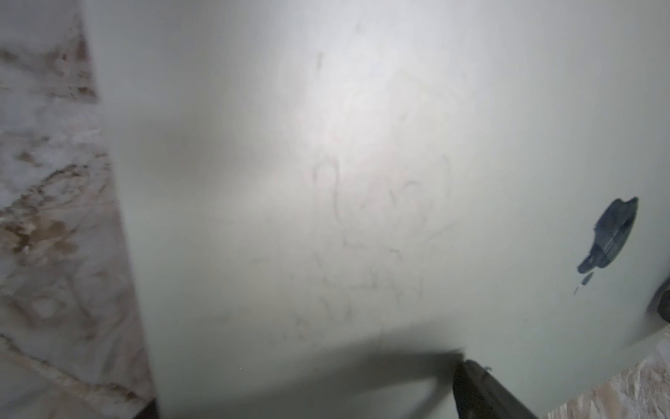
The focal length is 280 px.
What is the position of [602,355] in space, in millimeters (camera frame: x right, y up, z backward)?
(155, -79, -159)

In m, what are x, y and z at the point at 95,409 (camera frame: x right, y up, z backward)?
(-0.097, -0.076, -0.113)

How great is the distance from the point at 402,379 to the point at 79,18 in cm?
21.5

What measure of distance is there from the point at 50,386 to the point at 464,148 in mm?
168

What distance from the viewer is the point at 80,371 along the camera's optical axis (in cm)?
11.4

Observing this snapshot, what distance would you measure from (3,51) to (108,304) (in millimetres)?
118

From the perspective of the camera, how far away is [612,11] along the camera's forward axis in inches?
2.71

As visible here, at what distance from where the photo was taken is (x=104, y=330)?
12.0cm

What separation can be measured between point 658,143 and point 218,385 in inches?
6.36

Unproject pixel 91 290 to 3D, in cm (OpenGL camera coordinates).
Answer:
(-10.5, -3.3, -12.2)

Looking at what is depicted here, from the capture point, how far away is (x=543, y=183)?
3.22 inches

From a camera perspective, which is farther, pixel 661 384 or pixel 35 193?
pixel 661 384

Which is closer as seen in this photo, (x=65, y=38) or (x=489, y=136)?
(x=489, y=136)

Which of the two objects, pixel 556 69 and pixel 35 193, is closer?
pixel 556 69

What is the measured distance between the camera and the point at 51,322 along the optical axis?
0.11 meters

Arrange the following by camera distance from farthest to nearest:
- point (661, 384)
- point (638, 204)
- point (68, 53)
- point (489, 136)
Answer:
point (661, 384), point (68, 53), point (638, 204), point (489, 136)

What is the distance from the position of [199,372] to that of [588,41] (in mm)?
117

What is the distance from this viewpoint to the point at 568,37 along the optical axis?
0.07 metres

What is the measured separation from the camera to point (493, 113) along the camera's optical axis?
6.4 cm

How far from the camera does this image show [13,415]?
0.10m

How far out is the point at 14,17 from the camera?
0.444 ft

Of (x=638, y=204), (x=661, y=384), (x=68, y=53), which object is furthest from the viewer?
(x=661, y=384)
